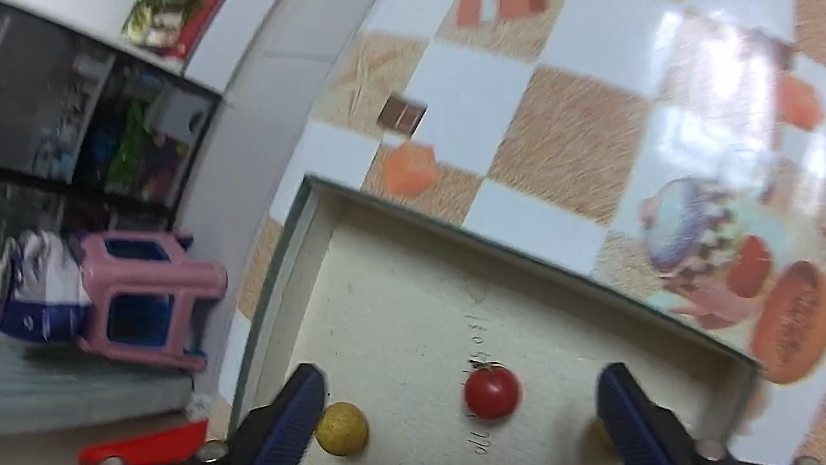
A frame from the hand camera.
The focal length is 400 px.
- After trading the spots of the red cherry tomato at <489, 392> and the pale round fruit at <342, 433>, which way would the pale round fruit at <342, 433> have moved in the picture, left or right?
= right
- In an unmirrored copy of the camera image, which side of the pale round fruit at <342, 433> would the red cherry tomato at <489, 392> appear on: right or left?
= right
